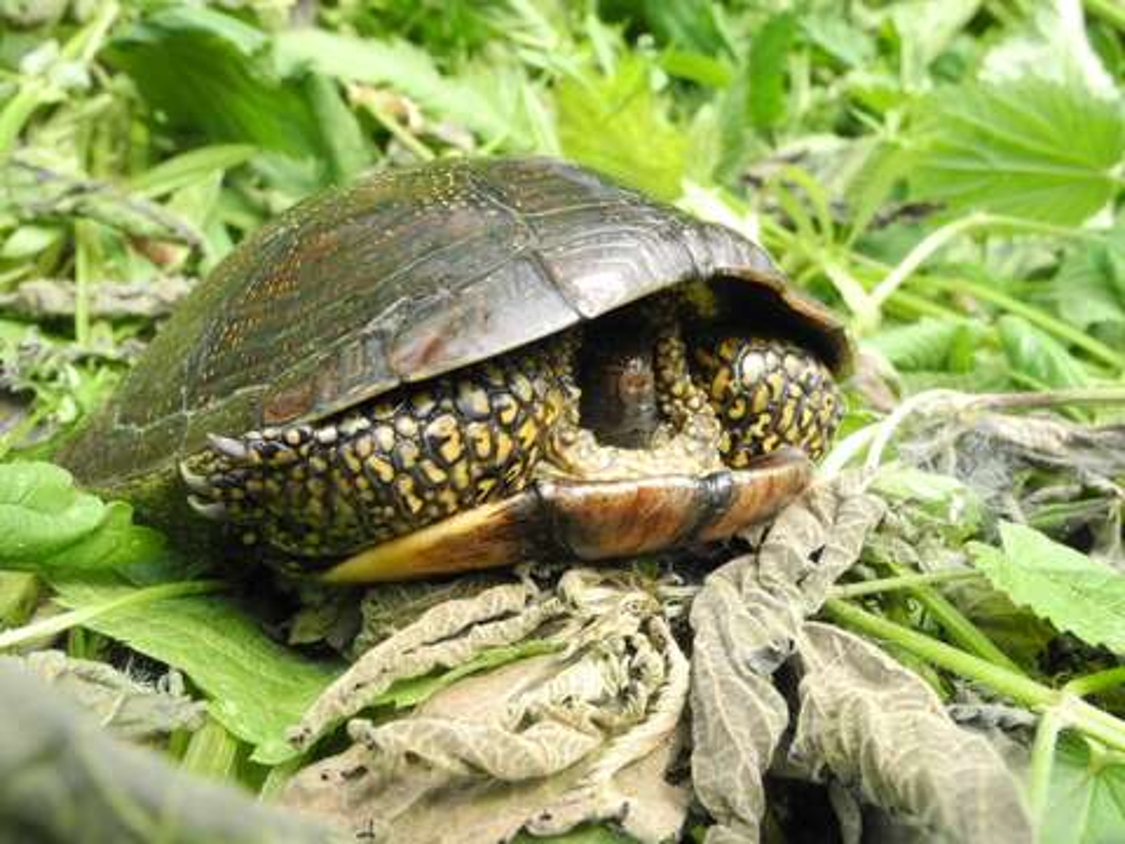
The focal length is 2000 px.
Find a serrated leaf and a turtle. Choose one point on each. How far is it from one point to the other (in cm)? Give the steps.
Serrated leaf: pixel (216, 659), depth ≈ 33.0 cm
Turtle: pixel (474, 383), depth ≈ 33.7 cm
Difference across the image ≈ 6.2 cm
Depth difference = 33.7 − 33.0 = 0.7 cm
Straight-line distance = √(difference across the image² + depth difference²) = √(6.2² + 0.7²) = 6.2 cm
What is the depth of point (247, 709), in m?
0.318
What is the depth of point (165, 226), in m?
0.494
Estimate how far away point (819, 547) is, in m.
0.346
